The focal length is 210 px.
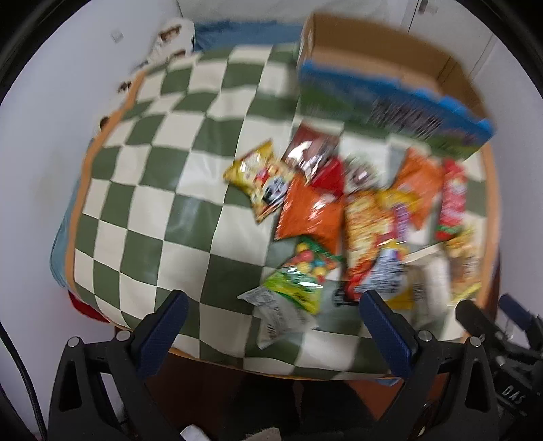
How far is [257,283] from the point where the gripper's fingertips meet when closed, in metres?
0.12

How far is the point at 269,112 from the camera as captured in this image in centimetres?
27.6

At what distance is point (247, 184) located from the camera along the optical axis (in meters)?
0.26

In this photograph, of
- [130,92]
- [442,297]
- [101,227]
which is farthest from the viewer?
[130,92]

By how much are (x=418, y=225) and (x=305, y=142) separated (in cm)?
19.2

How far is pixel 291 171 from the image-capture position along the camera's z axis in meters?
0.26

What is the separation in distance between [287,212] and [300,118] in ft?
0.49

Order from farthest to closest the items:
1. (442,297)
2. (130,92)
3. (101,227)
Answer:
1. (130,92)
2. (101,227)
3. (442,297)

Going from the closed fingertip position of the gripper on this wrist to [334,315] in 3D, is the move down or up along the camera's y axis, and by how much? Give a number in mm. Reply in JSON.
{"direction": "down", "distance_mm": 72}

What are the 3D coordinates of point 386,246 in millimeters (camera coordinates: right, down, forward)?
(141, 20, 235)

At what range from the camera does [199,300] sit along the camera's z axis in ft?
0.81

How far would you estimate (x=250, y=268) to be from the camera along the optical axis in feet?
0.82

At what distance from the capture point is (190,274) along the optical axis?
250mm

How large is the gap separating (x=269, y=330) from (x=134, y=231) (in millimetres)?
233

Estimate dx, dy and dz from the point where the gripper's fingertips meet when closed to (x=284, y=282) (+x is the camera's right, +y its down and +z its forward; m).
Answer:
(0.013, 0.028, 0.115)

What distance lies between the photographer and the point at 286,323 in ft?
0.78

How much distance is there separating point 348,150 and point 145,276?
12.97 inches

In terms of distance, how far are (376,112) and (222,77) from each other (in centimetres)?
25.6

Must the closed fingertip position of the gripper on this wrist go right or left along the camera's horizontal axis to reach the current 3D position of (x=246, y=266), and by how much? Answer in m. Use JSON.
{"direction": "left", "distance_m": 0.033}

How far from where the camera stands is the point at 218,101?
0.922 ft

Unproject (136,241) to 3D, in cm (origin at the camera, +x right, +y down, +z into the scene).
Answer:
(-19.6, 1.6, 25.2)

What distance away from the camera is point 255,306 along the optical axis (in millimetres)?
248

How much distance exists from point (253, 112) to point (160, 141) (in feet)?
0.51

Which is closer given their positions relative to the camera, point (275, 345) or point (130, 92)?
point (275, 345)

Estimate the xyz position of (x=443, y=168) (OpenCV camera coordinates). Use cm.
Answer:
(27.0, -9.8, 24.0)

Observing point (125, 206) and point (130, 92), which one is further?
point (130, 92)
